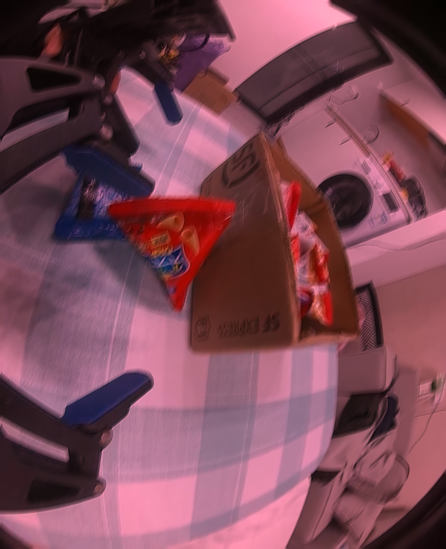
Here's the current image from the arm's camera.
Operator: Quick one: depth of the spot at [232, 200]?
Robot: 0.178 m
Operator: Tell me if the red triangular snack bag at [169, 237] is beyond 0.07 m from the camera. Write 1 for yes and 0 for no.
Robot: 1
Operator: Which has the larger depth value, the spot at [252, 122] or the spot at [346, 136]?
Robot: The spot at [252, 122]
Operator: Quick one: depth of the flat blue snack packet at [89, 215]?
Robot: 0.134 m
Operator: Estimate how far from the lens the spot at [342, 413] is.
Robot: 0.670 m
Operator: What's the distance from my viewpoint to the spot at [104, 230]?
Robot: 0.147 m
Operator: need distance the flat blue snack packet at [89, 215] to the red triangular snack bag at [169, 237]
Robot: 0.065 m
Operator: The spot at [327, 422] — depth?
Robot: 0.317 m
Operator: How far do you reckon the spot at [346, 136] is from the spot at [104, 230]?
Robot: 2.244 m
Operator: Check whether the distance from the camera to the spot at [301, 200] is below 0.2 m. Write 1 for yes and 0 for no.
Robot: 0
